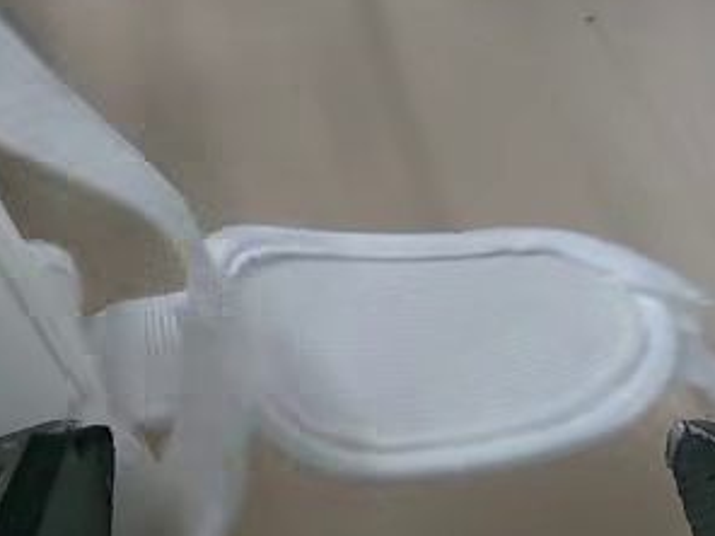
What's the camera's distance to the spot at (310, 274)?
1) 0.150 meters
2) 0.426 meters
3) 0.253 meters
1
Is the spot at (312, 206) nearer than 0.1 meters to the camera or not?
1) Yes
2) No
2
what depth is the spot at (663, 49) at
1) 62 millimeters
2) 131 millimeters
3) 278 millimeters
3
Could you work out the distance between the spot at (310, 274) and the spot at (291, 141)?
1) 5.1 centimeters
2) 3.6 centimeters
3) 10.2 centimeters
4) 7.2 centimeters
4
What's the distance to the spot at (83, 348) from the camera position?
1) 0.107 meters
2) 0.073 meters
1
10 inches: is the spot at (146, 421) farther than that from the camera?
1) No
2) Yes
1
